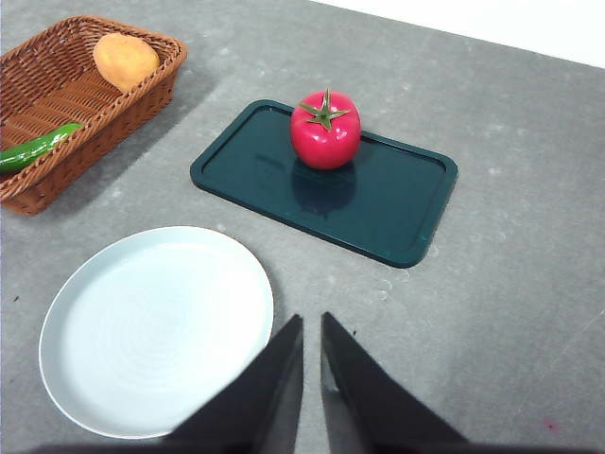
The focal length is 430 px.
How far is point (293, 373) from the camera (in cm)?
9.4
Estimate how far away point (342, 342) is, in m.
0.101
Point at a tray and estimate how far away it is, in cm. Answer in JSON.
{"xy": [397, 202], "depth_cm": 44.9}
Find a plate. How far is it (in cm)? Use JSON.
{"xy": [156, 326], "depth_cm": 36.0}
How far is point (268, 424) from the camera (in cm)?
7.3
